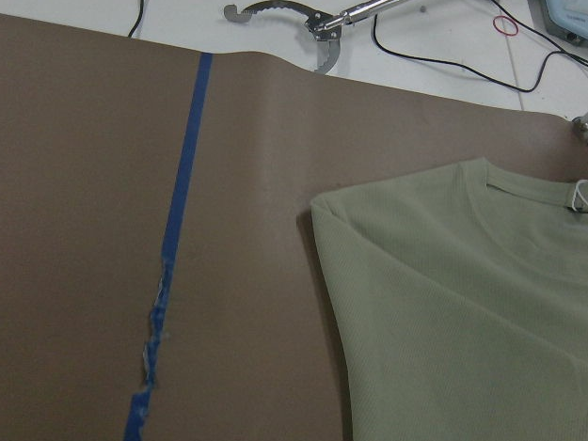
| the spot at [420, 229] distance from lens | 13.8 inches |
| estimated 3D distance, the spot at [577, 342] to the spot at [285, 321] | 8.9 inches |
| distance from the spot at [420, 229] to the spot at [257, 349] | 6.3 inches |
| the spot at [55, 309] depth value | 10.6 inches |
